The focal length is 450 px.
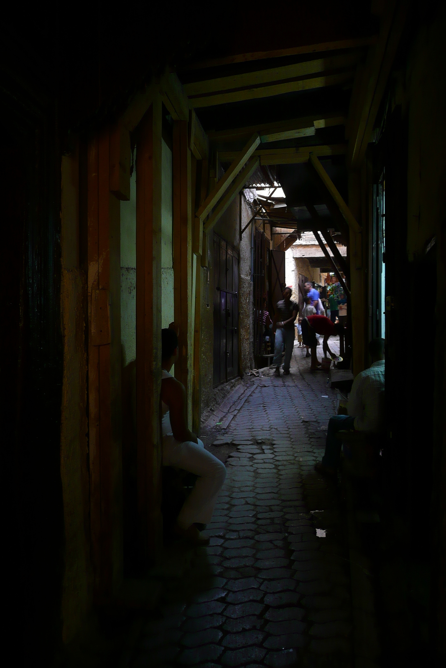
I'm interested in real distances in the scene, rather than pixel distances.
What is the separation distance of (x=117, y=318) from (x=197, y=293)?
268cm

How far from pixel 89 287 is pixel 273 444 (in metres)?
3.77

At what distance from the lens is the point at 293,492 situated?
4.09 m

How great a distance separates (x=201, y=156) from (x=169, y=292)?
1.82 meters

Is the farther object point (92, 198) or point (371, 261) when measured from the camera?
point (371, 261)

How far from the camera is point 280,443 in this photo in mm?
5578

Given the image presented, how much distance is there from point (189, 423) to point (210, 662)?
9.38 ft

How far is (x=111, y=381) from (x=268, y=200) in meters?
10.5

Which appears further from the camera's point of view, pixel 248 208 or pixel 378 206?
pixel 248 208

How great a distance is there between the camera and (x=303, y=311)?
14.5 meters

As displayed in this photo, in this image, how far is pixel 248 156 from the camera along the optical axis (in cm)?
525

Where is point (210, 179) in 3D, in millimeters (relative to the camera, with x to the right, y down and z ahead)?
(-150, -1912, 5594)

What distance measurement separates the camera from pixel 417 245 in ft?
9.78

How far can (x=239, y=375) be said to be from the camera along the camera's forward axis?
952cm

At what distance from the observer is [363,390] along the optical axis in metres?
3.81

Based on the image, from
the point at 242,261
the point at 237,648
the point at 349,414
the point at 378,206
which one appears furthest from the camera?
the point at 242,261

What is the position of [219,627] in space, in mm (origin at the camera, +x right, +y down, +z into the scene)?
(-17, 1532, 2357)

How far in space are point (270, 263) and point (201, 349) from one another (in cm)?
951

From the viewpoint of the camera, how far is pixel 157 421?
2.96 meters

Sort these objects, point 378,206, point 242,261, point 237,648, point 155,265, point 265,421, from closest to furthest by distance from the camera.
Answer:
point 237,648, point 155,265, point 378,206, point 265,421, point 242,261

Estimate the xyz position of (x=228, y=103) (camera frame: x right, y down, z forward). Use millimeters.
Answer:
(64, -2511, 4922)

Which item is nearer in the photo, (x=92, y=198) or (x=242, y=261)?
(x=92, y=198)

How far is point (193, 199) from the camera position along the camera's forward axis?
5270mm
